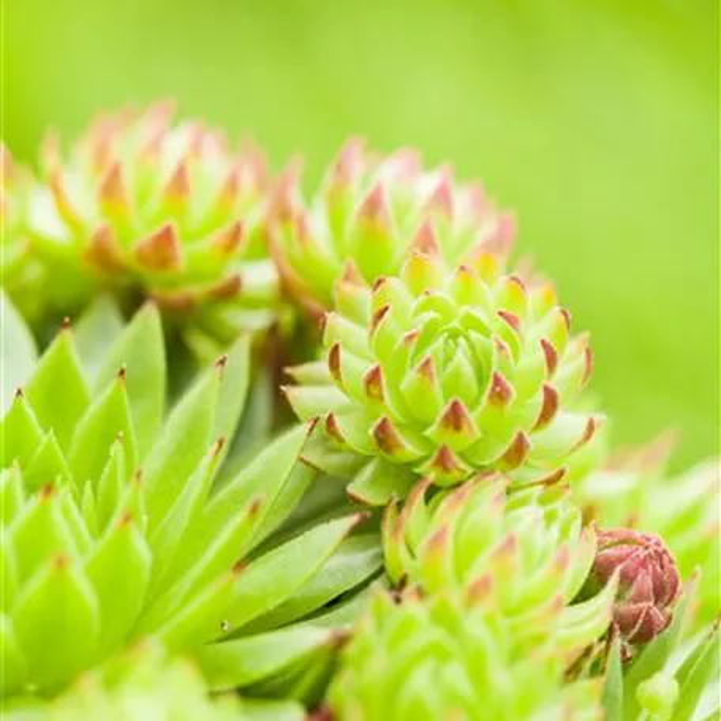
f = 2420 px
The estimated width of the young offset rosette at pixel [445, 377] is 1.0 inches.
The Euclidean distance from the reddish bud at pixel [637, 582] to the young offset rosette at pixel [445, 377] measures 0.9 inches.
The fleshy leaf at pixel [139, 373] is roughly 0.2 inches across.
The direct distance between the fleshy leaf at pixel [139, 373] and the green leaf at pixel [181, 445] works out to 0.4 inches.
